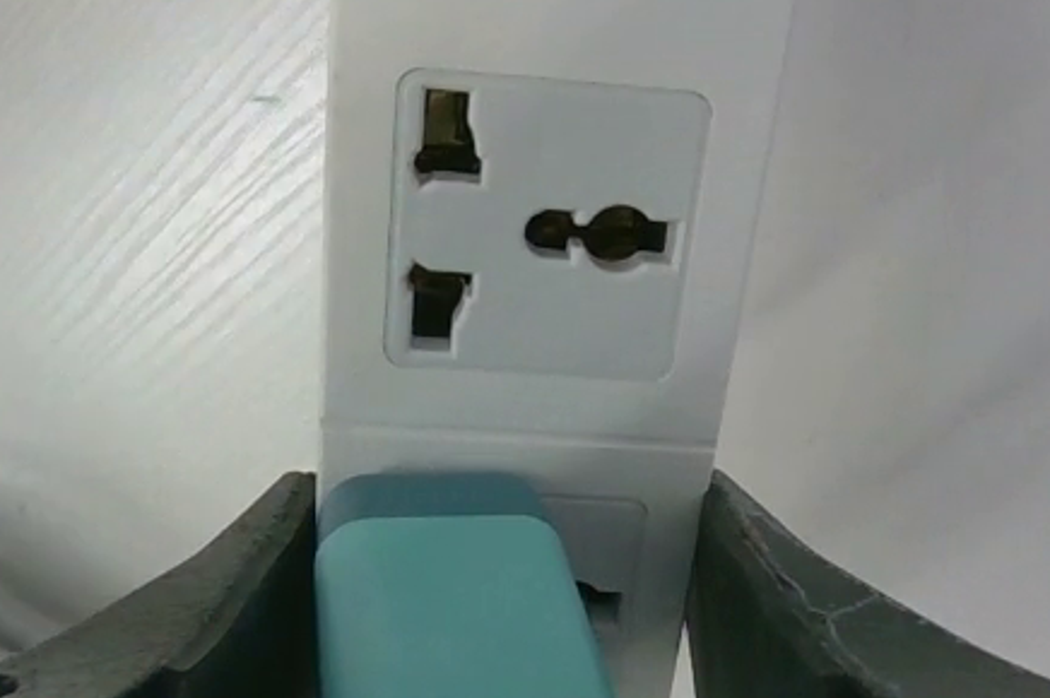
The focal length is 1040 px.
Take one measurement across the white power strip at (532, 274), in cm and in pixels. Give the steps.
Actual size ≈ 4.7 cm
Opposite edges: (329, 267), (743, 282)
Apparent size = √((743 − 329)² + (282 − 267)²) = 414 px
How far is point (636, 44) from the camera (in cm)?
11.1
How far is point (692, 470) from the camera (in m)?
0.129
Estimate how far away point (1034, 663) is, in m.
0.258
